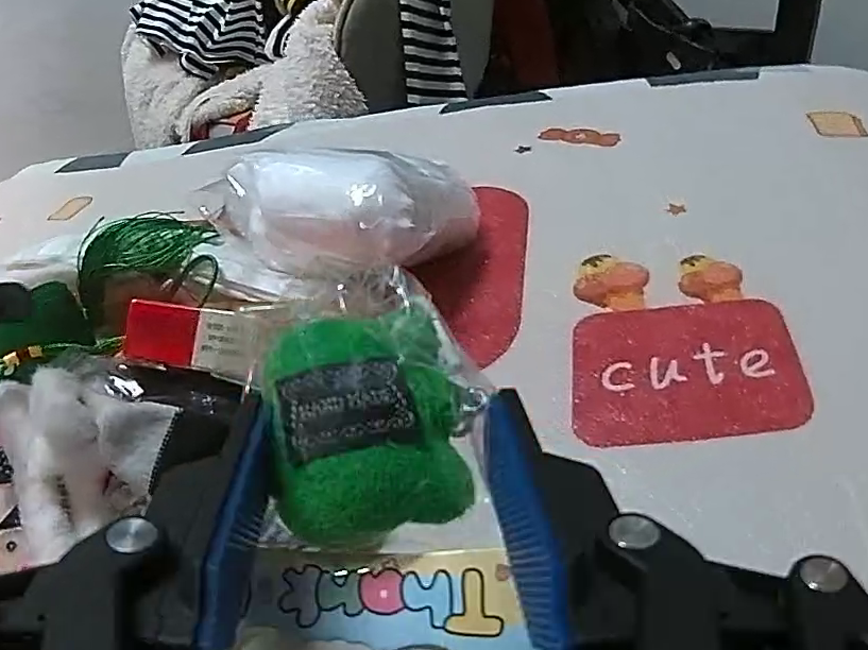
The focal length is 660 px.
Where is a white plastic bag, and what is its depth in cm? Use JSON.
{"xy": [324, 215], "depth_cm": 27.3}
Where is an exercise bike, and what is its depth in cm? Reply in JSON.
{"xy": [607, 9], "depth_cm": 104.1}
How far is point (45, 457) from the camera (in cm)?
21.1
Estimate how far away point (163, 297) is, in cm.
30.7
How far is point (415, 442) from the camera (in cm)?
10.8
